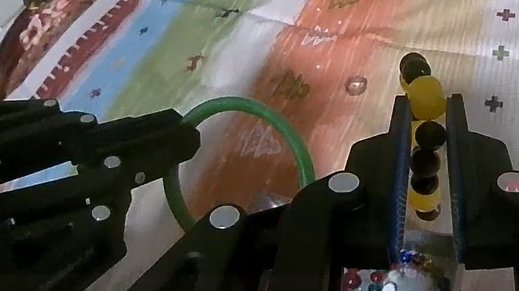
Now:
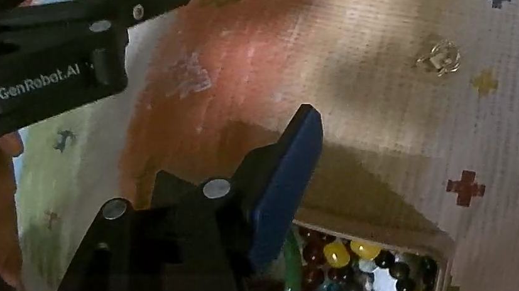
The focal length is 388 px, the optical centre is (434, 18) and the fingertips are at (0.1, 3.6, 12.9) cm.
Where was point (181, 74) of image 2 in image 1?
[256, 140]
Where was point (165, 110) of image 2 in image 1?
[239, 165]
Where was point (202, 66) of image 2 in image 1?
[274, 136]
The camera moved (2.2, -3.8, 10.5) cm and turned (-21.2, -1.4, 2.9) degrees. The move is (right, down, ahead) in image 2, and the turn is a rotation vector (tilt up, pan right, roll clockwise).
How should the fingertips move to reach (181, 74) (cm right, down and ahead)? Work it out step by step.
In image 1: (256, 140)
Lens distortion: too large to triangulate
Estimated depth ≈ 21.7 cm
Right of the camera ≈ -16.9 cm
Down from the camera ≈ 3.8 cm
From the fingertips = (right, down, depth) - fingertips = (-16.9, 3.8, 21.7) - (0.1, 3.6, 12.9) = (-17.0, 0.2, 8.8) cm
Between the fingers? no
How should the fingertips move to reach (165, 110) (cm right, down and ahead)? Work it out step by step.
In image 1: (239, 165)
Lens distortion: too large to triangulate
Estimated depth ≈ 20.6 cm
Right of the camera ≈ -17.8 cm
Down from the camera ≈ 6.1 cm
From the fingertips = (right, down, depth) - fingertips = (-17.8, 6.1, 20.6) - (0.1, 3.6, 12.9) = (-17.9, 2.5, 7.7) cm
Between the fingers? no
